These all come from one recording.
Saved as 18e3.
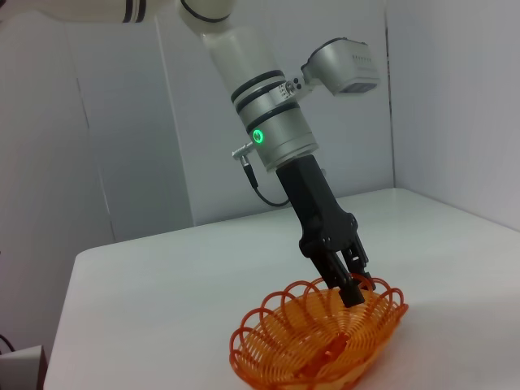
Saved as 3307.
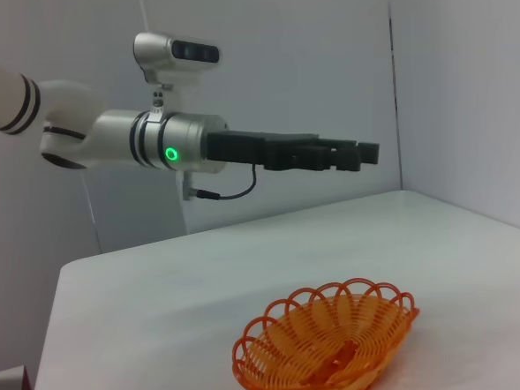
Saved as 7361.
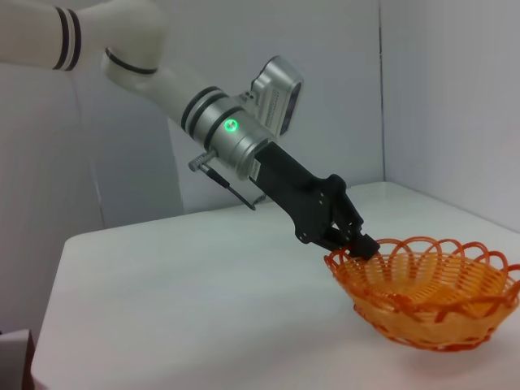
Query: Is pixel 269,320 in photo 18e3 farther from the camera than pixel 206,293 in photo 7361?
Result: No.
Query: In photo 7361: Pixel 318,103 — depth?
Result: Approximately 89.8 cm.
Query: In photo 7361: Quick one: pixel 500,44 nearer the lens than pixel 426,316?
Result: No.
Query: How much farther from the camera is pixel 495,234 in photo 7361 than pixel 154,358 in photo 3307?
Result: 14.7 cm.
